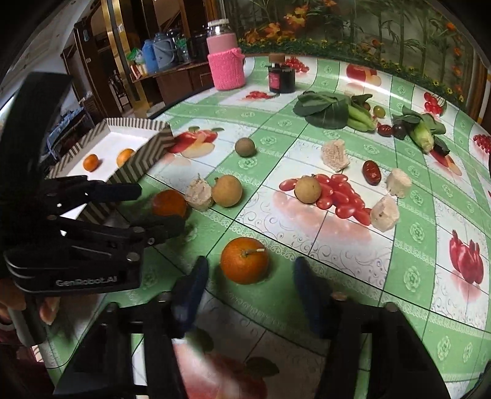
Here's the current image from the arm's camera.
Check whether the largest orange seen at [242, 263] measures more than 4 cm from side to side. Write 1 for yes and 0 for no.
0
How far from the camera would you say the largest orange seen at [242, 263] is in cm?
10.8 cm
